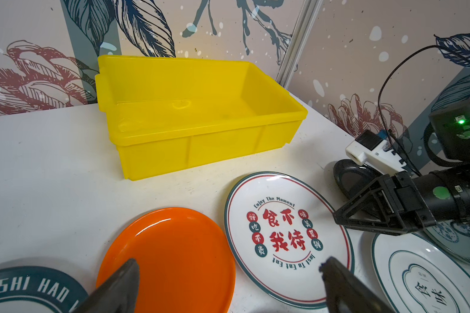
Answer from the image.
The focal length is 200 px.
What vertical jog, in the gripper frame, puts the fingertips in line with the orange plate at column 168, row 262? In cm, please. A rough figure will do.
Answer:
down 14
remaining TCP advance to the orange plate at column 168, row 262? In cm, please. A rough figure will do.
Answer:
10
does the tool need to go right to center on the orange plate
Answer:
No.
